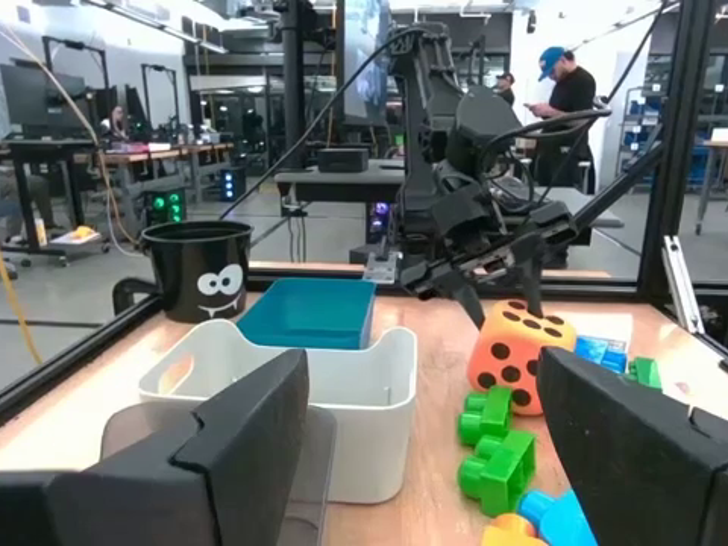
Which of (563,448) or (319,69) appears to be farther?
(319,69)

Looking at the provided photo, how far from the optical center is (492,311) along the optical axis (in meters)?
0.469

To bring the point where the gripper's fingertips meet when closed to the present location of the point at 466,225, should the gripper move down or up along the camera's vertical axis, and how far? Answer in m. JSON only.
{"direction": "up", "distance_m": 0.067}

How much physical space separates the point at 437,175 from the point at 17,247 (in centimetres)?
406.3

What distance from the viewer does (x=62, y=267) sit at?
11.608 feet

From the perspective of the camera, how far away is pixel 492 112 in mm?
485

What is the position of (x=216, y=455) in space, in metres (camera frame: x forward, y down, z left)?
(0.062, 0.023, 0.019)

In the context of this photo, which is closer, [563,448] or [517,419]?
[563,448]

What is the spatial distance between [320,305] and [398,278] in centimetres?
21.3

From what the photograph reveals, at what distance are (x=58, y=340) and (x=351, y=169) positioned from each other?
198.0 cm

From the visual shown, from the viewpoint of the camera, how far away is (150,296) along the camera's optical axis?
0.664m

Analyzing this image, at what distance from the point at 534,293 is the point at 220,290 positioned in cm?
35.2

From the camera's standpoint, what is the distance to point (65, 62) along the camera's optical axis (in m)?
3.985

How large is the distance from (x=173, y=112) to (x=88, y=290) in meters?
2.044

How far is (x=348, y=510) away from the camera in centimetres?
33.4

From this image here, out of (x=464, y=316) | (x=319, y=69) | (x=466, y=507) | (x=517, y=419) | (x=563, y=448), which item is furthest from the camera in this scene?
(x=319, y=69)

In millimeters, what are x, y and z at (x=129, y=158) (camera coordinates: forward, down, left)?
(3769, -871, 1781)

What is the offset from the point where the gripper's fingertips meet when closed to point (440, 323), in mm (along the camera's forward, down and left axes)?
(553, 48, -91)

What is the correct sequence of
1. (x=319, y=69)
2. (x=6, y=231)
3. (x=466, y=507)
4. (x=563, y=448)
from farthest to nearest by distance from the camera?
(x=6, y=231), (x=319, y=69), (x=466, y=507), (x=563, y=448)

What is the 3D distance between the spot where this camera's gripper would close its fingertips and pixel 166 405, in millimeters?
243

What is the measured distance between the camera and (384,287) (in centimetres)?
77.0

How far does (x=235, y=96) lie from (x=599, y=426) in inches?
189.87

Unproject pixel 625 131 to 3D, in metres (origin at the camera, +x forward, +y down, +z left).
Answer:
(4.346, -1.270, -2.346)

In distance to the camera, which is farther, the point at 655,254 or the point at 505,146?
the point at 655,254

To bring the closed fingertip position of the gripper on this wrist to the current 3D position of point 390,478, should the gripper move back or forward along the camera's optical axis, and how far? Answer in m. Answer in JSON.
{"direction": "forward", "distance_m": 0.211}

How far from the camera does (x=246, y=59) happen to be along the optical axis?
443.8cm

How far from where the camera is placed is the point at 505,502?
0.316 meters
